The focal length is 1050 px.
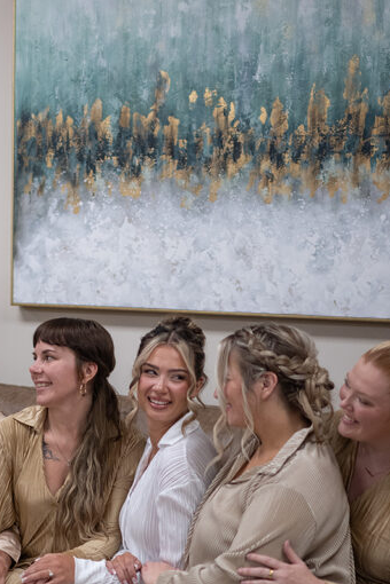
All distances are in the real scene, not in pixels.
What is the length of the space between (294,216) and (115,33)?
3.05ft

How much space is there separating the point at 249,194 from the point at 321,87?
0.42m

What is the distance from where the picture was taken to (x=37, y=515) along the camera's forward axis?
2838mm

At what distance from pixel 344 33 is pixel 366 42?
0.26 ft

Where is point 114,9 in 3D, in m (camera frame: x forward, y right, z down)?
(3.79, -0.29, -0.99)

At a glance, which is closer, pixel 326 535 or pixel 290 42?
pixel 326 535

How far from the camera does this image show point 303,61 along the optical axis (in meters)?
3.55

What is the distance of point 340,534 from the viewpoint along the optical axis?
2.31 m

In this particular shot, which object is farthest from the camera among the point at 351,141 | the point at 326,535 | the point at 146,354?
the point at 351,141

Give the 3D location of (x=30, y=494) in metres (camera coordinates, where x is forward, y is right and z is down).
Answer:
(2.84, -0.45, 0.55)

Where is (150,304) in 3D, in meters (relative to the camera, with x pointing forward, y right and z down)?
(3.76, -0.16, 0.04)

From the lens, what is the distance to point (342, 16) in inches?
138

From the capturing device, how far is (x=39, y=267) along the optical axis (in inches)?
153

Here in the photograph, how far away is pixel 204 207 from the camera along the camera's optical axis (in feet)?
12.0

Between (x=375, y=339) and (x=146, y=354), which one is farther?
(x=375, y=339)

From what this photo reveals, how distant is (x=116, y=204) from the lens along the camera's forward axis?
379 cm

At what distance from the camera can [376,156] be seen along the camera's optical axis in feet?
11.4

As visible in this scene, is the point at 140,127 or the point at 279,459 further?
the point at 140,127

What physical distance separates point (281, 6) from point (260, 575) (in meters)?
2.10

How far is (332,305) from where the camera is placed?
3.53 m

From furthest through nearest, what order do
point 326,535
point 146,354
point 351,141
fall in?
point 351,141
point 146,354
point 326,535

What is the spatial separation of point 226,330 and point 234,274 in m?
0.21

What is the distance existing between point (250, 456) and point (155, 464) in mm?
319
